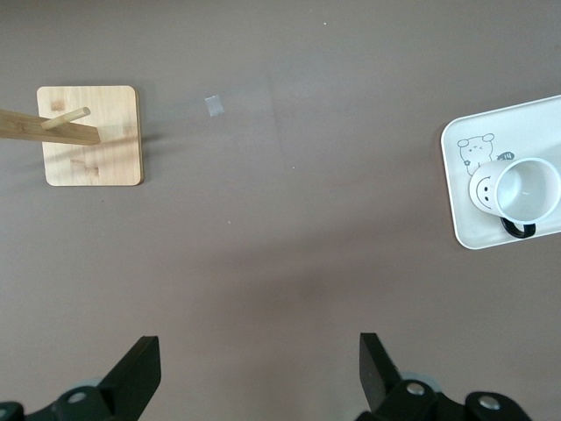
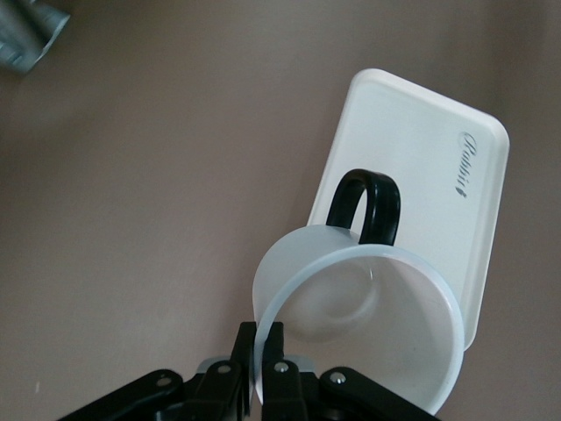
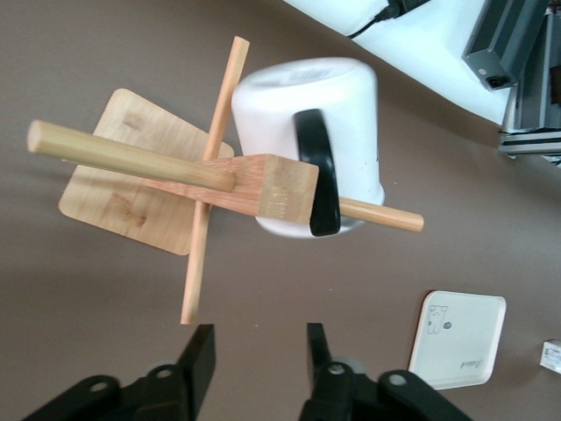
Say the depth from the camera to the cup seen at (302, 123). 15.6 centimetres.
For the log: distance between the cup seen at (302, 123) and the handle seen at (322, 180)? 2.8 centimetres.
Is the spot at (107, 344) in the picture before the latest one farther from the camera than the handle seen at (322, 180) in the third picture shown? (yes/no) Yes.
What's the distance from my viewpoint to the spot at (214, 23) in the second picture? 41.9 centimetres.
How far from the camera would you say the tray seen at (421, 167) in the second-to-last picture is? 41.5 centimetres.
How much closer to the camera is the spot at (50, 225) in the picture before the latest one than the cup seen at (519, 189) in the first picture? 20.5 centimetres.
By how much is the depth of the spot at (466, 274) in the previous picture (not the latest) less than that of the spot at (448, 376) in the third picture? 37.2 centimetres.
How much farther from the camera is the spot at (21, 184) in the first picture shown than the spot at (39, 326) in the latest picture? 19.3 centimetres.
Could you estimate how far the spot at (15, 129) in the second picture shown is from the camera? 35.8 centimetres.
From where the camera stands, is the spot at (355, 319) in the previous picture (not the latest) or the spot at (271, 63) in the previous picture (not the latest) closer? The spot at (355, 319) in the previous picture (not the latest).
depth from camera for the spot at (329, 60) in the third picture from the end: 53.6 centimetres.
